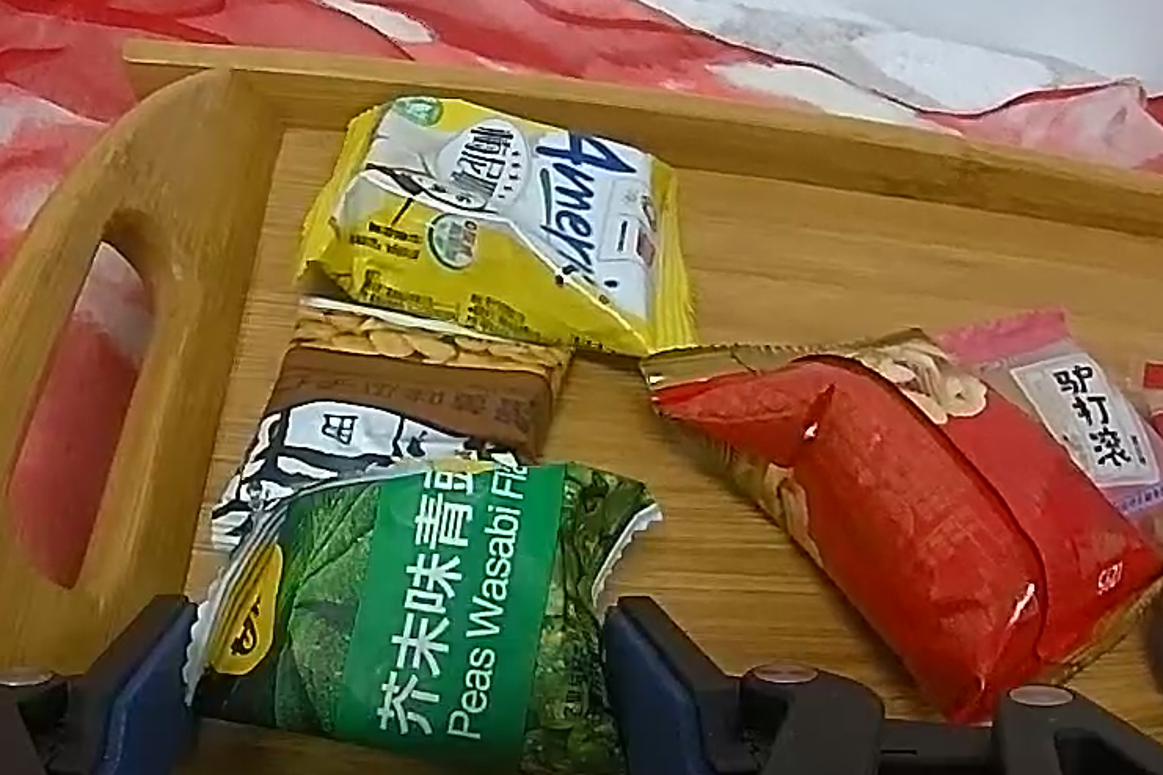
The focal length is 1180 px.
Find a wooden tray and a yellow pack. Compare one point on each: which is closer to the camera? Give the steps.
Wooden tray: pixel (823, 225), depth: about 28.3 cm
Yellow pack: pixel (457, 211), depth: about 22.9 cm
Comparison: 22.9 < 28.3
Answer: yellow pack
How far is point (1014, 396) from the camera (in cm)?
20.3
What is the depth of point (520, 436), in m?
0.195
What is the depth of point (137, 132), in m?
0.234
